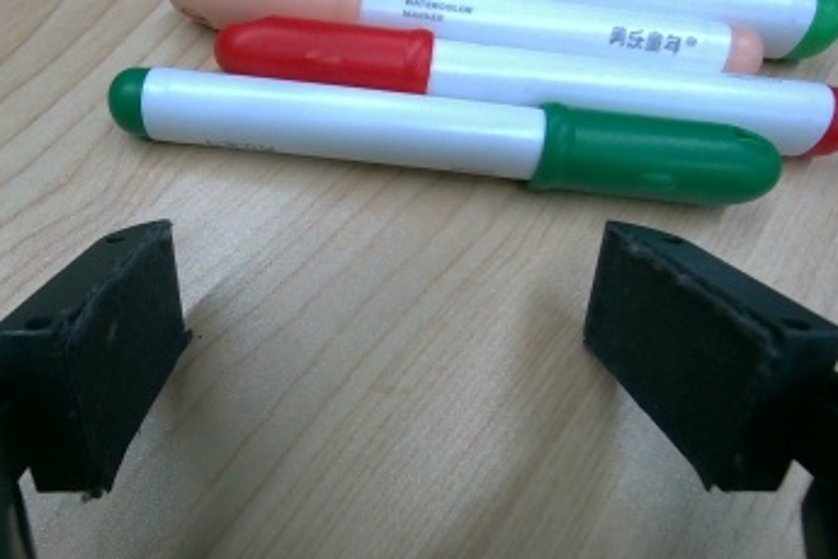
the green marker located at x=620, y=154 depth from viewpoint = 10.1 cm
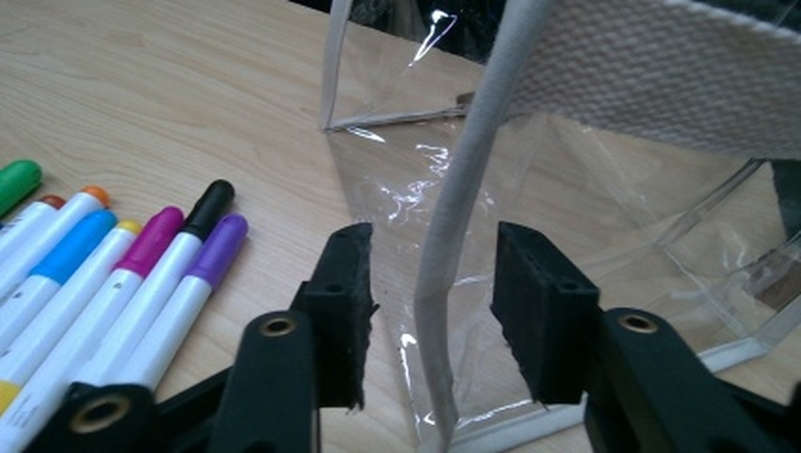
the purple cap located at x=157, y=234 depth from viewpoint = 21.1 cm
